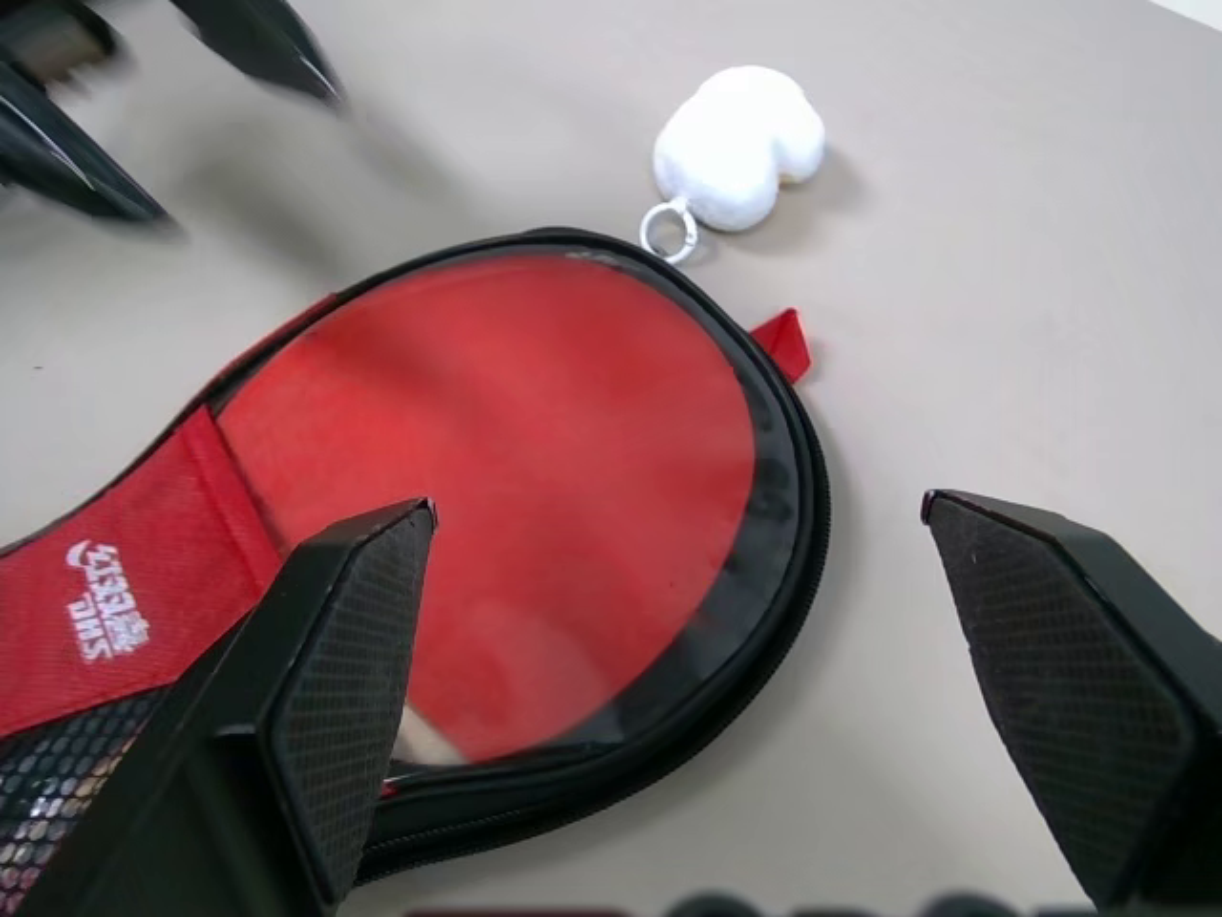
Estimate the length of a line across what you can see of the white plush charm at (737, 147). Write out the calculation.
True span ≈ 7.7 cm
Opposite edges: (640, 234), (803, 89)
Span in pixels = sqrt((803 - 640)^2 + (234 - 89)^2) = 218 px
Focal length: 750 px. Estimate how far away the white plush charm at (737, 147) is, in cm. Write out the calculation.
Depth = focal length * true span / span in pixels = 750 * 7.7 / 218 = 26.5 cm
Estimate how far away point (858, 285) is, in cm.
26.3
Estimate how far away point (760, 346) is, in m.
0.222
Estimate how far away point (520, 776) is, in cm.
16.4
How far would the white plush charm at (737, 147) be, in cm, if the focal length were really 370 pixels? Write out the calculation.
Depth = focal length * true span / span in pixels = 370 * 7.7 / 218 = 13.1 cm
